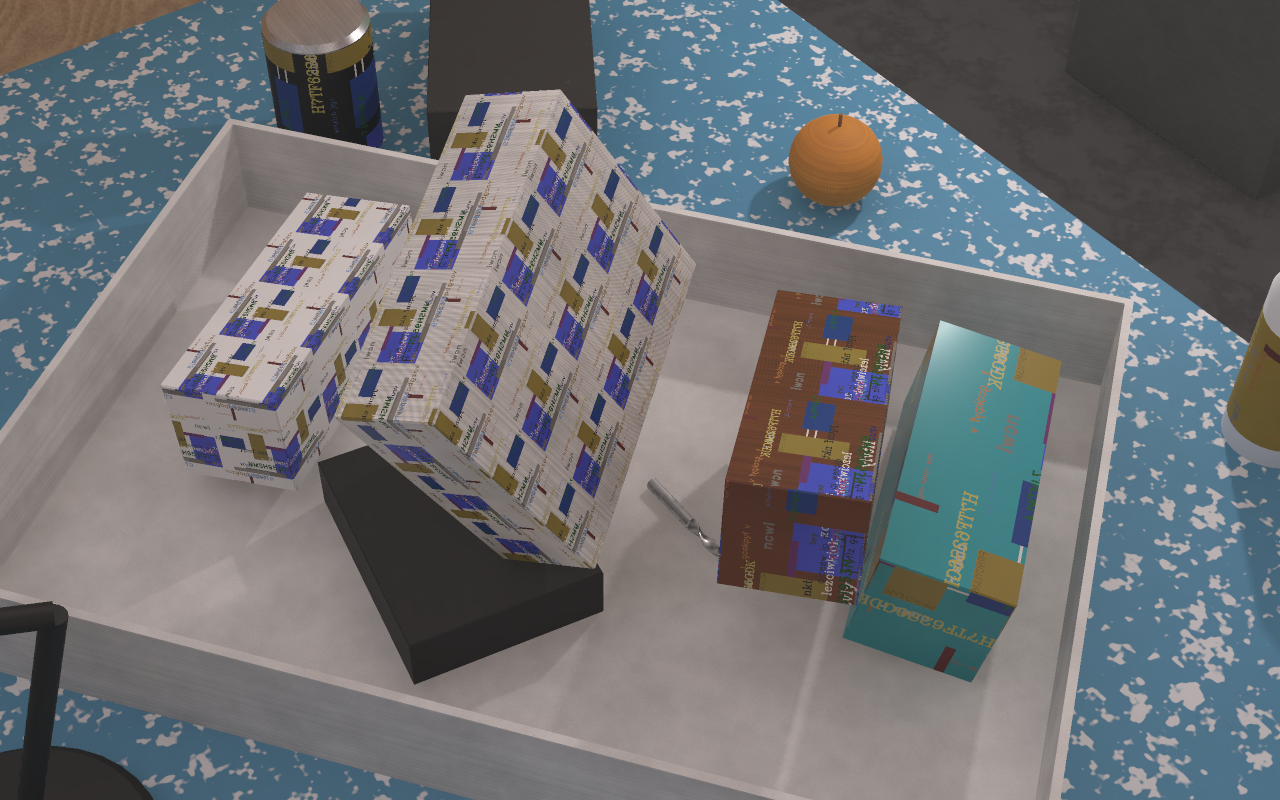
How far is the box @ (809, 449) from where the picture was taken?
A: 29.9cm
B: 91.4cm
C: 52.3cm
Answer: B
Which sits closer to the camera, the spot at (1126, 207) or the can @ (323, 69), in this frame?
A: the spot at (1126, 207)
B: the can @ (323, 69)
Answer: B
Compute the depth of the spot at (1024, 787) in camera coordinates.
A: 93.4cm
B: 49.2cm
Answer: A
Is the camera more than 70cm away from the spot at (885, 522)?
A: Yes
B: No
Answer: A
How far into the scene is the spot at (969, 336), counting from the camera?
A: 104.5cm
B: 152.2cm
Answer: A
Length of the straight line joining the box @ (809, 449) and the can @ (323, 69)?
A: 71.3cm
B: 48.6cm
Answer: B
